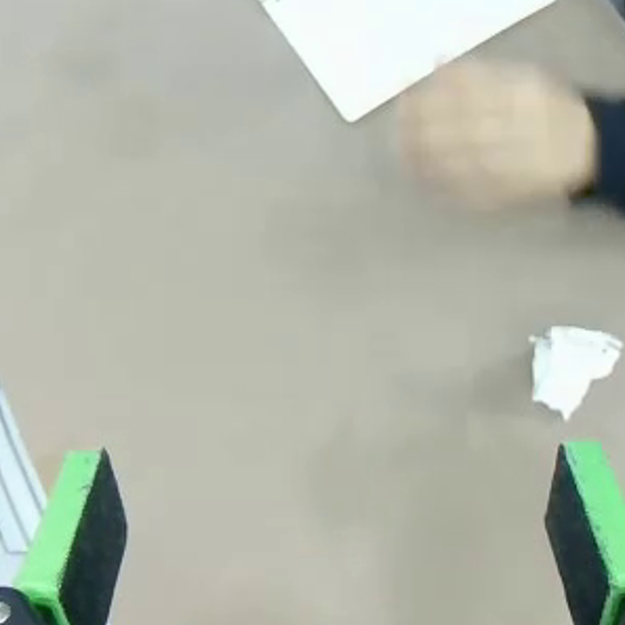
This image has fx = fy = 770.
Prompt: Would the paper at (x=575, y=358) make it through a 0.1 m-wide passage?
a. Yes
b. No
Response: a

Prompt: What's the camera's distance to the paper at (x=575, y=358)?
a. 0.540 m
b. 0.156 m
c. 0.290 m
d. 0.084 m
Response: a

